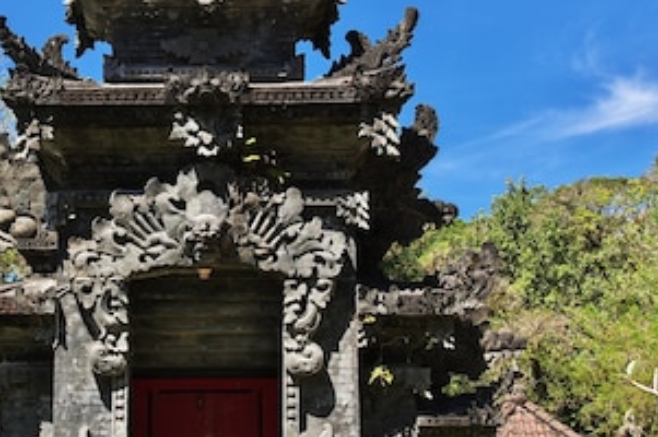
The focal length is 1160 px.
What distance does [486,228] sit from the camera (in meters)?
42.9

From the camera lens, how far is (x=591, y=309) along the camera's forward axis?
112 feet

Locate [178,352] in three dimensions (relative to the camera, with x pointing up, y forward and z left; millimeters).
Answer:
(-1221, 10496, 1372)

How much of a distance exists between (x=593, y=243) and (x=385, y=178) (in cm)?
3252

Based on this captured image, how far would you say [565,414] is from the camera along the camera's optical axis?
3464cm

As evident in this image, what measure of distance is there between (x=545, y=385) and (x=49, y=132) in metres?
26.4

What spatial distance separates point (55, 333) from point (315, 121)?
299 cm

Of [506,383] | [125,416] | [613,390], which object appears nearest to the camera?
[125,416]

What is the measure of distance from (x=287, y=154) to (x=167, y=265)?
170 centimetres

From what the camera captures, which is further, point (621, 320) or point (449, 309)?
point (621, 320)

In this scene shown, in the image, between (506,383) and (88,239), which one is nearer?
(88,239)

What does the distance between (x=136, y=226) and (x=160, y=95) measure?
1224mm

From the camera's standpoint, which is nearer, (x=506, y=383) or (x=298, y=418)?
(x=298, y=418)

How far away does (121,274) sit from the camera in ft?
32.3

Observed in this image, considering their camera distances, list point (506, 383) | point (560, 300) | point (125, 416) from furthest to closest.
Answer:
point (560, 300) > point (506, 383) > point (125, 416)

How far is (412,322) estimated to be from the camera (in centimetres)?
1031

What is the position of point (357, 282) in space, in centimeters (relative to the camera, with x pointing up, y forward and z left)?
(-58, 1051, -25)

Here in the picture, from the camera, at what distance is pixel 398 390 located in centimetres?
1045

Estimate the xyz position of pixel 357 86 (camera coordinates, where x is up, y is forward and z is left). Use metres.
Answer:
(1.17, 10.26, -0.25)

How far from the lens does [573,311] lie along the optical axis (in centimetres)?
3470

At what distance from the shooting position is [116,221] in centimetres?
991

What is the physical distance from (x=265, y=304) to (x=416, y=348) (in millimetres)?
1406

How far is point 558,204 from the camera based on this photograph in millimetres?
46482
